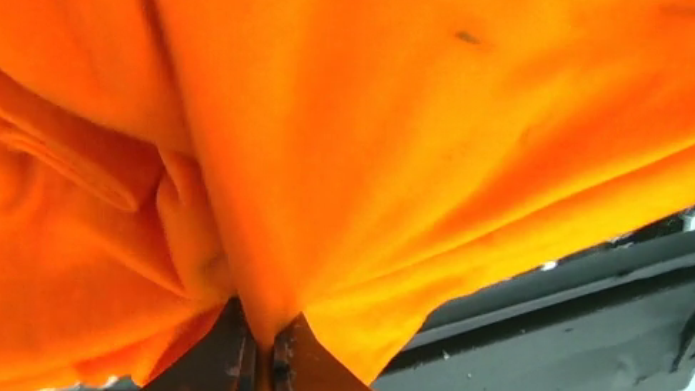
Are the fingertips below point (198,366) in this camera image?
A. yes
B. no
B. no
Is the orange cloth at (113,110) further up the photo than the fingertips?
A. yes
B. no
A. yes
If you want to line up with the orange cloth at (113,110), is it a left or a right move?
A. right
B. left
B. left
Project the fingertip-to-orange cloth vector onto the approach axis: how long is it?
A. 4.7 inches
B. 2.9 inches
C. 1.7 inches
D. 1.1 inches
C. 1.7 inches
